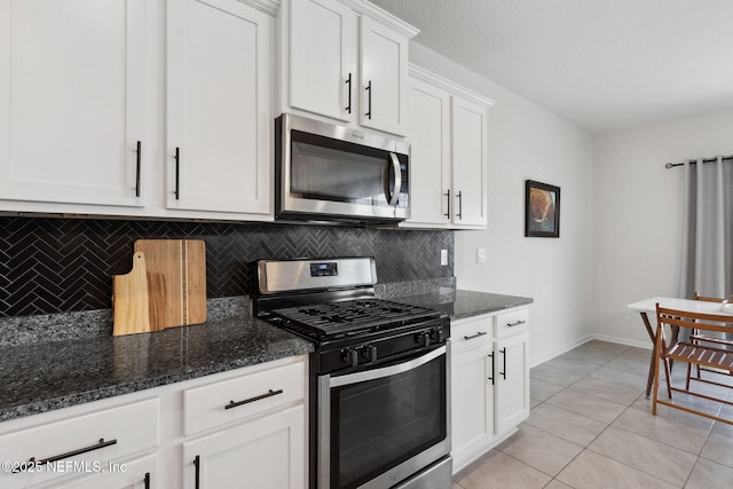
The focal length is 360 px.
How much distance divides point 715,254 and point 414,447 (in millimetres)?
4160

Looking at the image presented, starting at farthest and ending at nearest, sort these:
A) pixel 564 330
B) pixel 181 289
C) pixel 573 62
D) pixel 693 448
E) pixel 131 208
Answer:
pixel 564 330 > pixel 573 62 > pixel 693 448 > pixel 181 289 > pixel 131 208

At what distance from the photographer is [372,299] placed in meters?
2.09

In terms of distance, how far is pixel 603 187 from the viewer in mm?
4762

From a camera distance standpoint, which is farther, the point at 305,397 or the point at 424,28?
the point at 424,28

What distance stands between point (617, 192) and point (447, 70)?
3207 millimetres

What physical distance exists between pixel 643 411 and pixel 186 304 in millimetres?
3281

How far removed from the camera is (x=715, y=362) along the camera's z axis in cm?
246

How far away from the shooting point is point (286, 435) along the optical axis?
1270 millimetres

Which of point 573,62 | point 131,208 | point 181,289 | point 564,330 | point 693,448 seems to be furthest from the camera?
point 564,330

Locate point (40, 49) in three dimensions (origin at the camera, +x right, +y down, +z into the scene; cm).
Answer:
(-99, -59, 110)

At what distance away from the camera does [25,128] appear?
3.53 ft

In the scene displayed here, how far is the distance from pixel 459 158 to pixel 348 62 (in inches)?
39.2

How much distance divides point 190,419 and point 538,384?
3.12 m

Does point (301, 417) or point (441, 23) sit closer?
point (301, 417)

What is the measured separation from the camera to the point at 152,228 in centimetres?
155

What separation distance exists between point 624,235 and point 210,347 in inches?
200

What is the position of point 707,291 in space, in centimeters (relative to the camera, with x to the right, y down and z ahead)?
(363, 50, 384)

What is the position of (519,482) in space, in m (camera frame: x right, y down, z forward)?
(0.83, 1.29, 1.95)

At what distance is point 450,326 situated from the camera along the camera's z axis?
1829 mm

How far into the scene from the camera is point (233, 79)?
57.7 inches

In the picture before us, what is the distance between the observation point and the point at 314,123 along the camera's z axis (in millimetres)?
1614

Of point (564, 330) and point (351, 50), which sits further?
point (564, 330)
